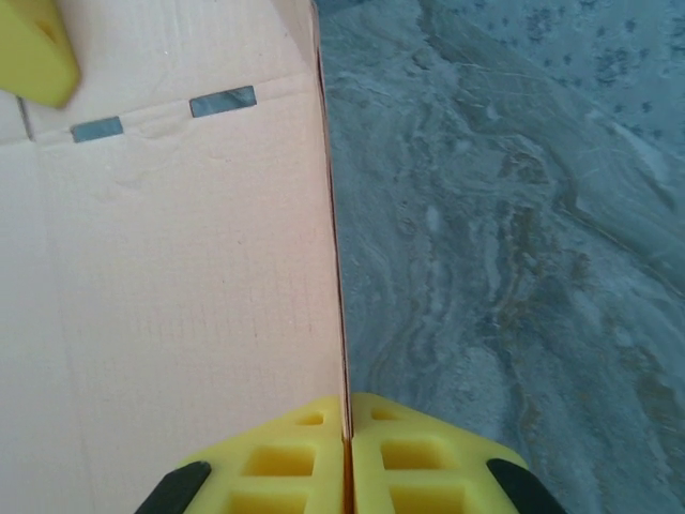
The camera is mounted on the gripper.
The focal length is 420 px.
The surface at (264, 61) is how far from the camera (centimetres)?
10.7

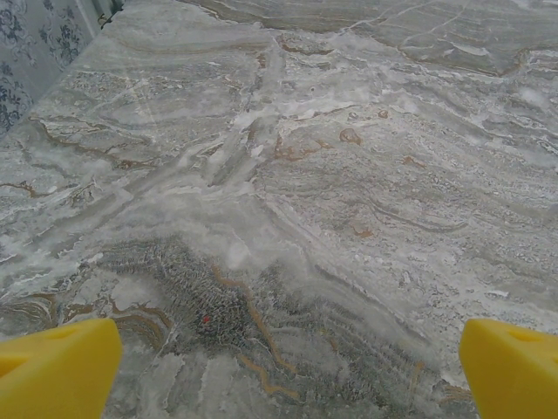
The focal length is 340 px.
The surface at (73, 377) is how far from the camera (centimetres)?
7.6

